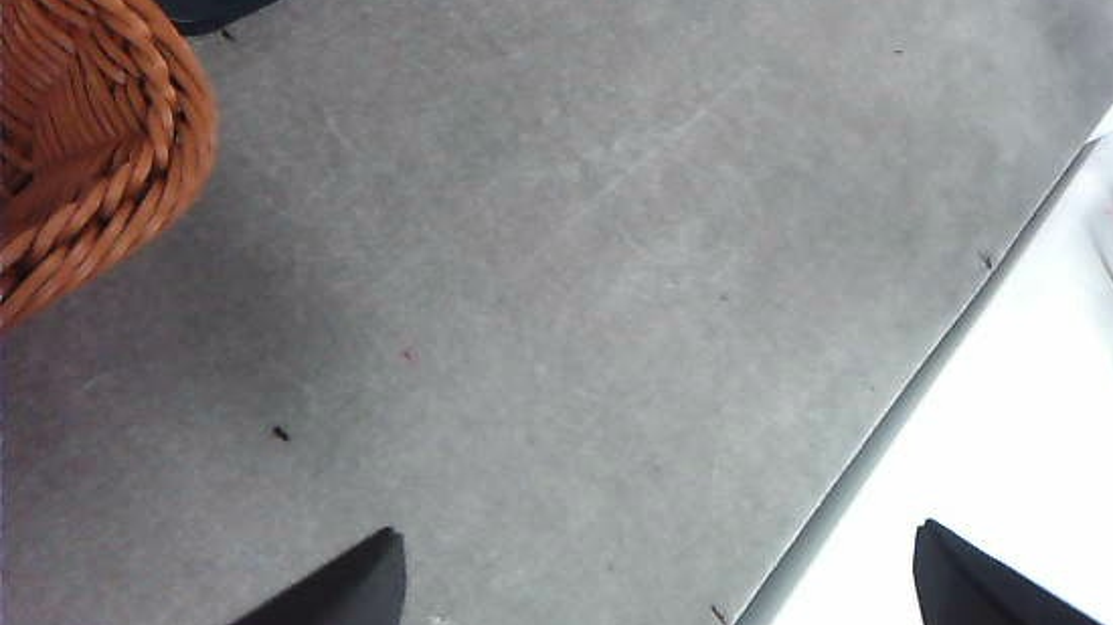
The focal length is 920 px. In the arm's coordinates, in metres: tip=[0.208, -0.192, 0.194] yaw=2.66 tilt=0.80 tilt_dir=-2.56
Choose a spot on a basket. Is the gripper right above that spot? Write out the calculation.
Basket: pixel (106, 94)
Going straight down, the gripper lands at: (400, 597)
Gap right in the image ≈ -0.089 m
Gap up in the image ≈ 0.110 m
Image right, in the arm's axes = (cos(yaw), sin(yaw)) = (cos(2.66), sin(2.66)) = (-0.886, 0.463)
Image up, in the arm's axes = (-sin(yaw), cos(yaw)) = (-0.463, -0.886)
Move = gap right × image right + gap up × image up = -0.089 × (-0.886, 0.463) + 0.110 × (-0.463, -0.886) = (0.028, -0.139) m
Goal = tip + move = (0.208, -0.192) + (0.028, -0.139) = (0.236, -0.331) m
Distance to move = √(0.028² + (-0.139)²) = 0.142 m
Lined up (within 0.02 m)? 0.142 ≥ 0.02, so no
